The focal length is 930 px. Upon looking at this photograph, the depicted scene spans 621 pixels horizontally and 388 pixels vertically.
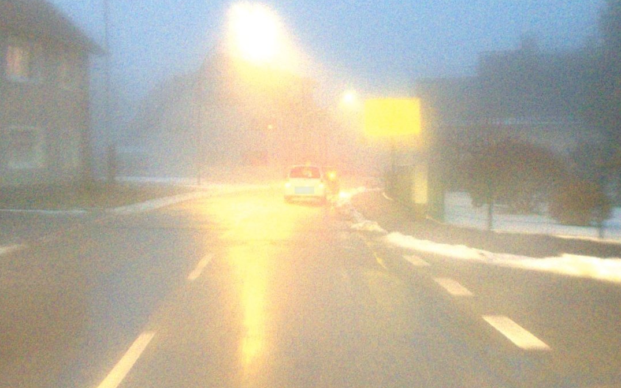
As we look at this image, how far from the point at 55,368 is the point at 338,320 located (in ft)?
9.50

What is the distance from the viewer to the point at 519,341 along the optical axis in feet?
25.7

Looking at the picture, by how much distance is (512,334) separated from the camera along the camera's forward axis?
8245 mm

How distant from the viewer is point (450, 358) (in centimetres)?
705

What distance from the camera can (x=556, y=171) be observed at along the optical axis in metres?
23.9

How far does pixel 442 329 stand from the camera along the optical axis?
8.30 metres

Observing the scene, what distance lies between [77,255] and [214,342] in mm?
6911

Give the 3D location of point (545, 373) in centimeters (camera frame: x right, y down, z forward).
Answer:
(170, 124, 683)

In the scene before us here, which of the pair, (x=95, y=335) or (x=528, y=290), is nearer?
(x=95, y=335)

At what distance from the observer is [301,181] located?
113 feet

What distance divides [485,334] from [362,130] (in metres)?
39.1

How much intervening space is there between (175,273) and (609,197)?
38.5ft

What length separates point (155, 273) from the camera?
11962 mm

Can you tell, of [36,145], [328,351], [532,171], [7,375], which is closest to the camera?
[7,375]

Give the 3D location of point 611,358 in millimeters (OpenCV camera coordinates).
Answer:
(2311, 1203, 7232)

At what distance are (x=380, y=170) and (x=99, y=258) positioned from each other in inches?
1349

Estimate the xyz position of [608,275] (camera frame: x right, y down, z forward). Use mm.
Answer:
(4011, 1050, 12649)

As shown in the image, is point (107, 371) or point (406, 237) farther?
point (406, 237)

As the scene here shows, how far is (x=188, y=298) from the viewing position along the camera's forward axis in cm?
995

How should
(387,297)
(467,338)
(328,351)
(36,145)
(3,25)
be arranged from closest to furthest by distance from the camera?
(328,351)
(467,338)
(3,25)
(36,145)
(387,297)

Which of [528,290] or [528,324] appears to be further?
[528,290]

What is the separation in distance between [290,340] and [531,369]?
1.97 metres

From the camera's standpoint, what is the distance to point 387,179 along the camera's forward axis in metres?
47.0
